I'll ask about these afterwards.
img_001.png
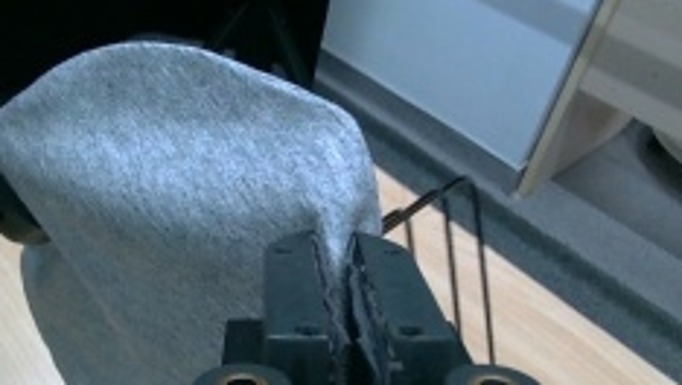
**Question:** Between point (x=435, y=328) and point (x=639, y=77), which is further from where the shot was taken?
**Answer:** point (x=639, y=77)

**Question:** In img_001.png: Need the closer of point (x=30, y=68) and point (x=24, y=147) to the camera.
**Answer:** point (x=24, y=147)

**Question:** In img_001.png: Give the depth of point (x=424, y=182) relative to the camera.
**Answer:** 1.67 m

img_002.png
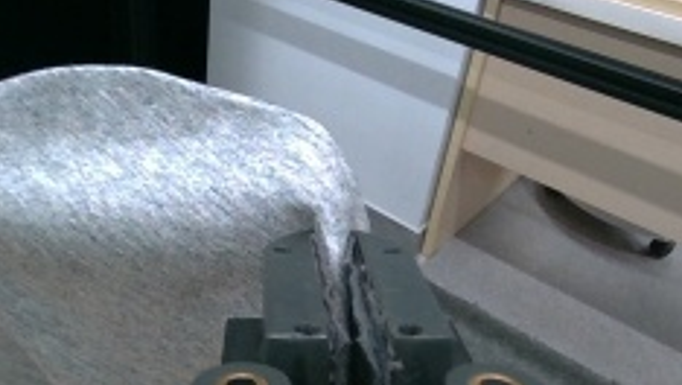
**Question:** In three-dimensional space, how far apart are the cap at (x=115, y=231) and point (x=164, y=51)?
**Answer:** 1.47 m

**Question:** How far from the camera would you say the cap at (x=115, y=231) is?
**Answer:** 0.15 m

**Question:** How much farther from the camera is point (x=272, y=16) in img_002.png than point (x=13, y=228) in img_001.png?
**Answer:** 1.39 m

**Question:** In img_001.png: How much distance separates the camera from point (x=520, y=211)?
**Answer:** 1.64 m

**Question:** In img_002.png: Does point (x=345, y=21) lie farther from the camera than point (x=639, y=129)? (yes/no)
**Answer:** yes

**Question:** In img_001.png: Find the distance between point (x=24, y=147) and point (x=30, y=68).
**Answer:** 1.54 m

